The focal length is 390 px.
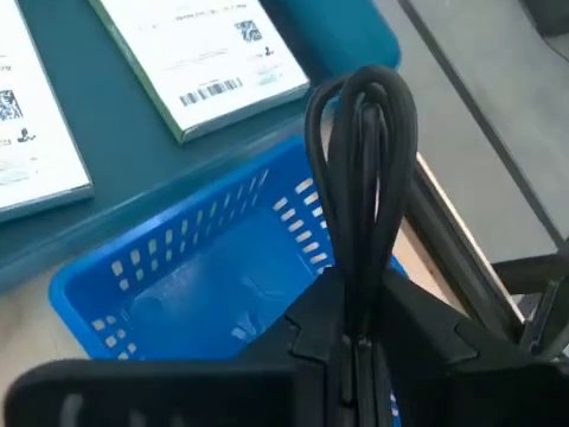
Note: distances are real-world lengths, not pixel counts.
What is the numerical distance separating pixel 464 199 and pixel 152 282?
1498 millimetres

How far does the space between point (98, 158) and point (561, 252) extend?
194.5 centimetres

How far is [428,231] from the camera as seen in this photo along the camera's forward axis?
23.9 centimetres

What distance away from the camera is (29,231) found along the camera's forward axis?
0.556ft

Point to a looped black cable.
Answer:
[360,178]

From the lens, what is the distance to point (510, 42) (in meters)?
1.895

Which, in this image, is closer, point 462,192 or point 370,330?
point 370,330

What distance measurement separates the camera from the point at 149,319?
0.589 ft

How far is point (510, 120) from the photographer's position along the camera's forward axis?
1.714 meters

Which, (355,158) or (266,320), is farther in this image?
(266,320)

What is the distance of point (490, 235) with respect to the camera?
1461 mm

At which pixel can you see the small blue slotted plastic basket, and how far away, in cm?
(180, 279), 18.9 cm

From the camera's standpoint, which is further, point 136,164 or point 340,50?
point 340,50

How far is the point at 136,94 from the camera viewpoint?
0.204 m

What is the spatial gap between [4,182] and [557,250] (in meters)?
1.956

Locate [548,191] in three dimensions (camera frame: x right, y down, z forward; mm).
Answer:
(1235, -103, 1670)

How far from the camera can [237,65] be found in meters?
0.215

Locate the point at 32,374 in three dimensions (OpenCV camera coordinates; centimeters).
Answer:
(-2.3, 1.5, 3.7)

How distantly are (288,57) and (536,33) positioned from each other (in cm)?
245.7
